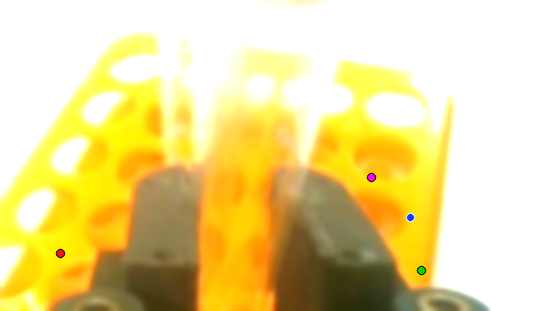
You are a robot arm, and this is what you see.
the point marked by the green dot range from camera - 16 cm
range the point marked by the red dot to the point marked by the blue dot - 10 cm
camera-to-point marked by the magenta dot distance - 18 cm
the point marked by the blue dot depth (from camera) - 17 cm
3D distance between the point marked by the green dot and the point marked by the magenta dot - 3 cm
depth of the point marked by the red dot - 16 cm
